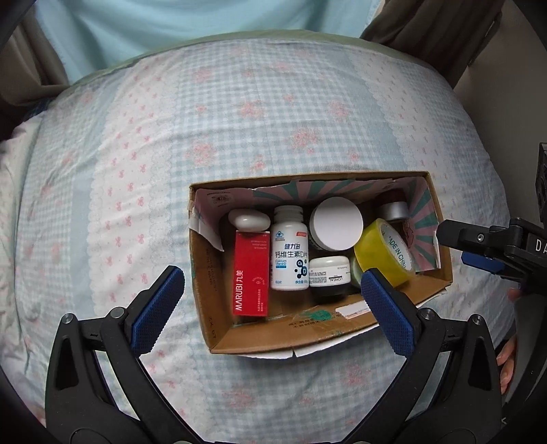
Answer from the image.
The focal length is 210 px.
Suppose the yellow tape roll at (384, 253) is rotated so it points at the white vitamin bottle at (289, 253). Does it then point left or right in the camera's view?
Left.
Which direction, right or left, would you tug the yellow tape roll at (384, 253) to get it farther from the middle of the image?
Right.
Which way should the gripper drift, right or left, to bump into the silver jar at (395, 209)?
Right.
